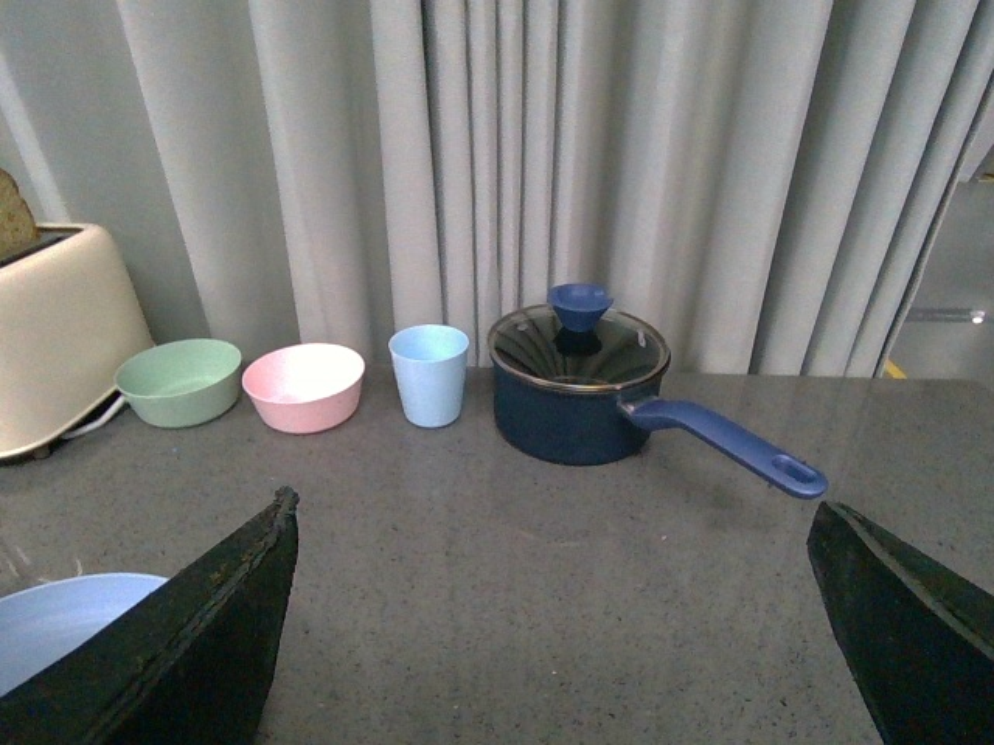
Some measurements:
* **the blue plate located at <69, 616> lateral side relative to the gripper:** Left.
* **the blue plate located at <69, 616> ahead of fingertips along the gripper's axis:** 17.9 centimeters.
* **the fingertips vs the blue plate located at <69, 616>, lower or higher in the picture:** Higher.
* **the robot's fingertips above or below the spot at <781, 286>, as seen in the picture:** Below.
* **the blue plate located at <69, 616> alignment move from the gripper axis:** 27.5 centimeters left, then 24.8 centimeters down.
